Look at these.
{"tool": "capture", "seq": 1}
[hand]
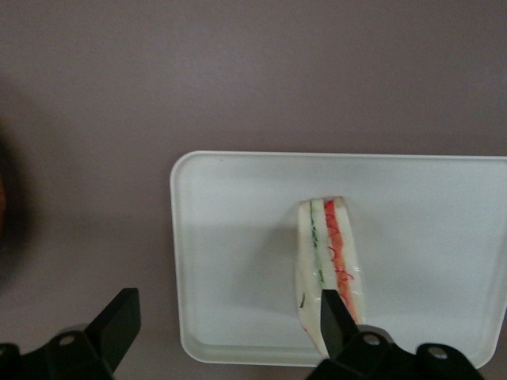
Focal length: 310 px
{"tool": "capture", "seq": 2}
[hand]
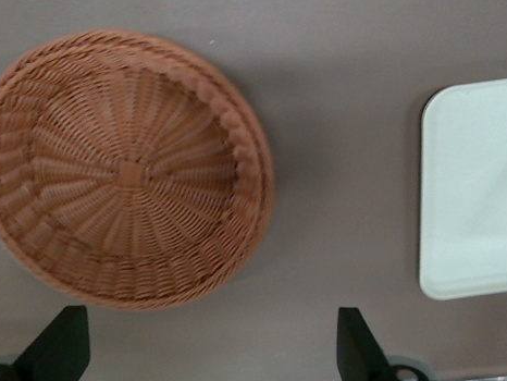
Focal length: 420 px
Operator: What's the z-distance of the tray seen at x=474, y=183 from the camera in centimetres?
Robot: 48.3
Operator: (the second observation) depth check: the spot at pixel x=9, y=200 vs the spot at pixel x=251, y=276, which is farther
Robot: spot at pixel x=251, y=276
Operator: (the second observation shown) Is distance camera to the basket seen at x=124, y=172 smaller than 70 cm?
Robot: Yes
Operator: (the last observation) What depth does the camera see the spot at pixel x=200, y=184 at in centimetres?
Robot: 45.7
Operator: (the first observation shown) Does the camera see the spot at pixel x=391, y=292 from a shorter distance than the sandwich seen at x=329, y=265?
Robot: No
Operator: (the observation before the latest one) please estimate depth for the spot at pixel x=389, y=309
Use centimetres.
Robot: 36.6
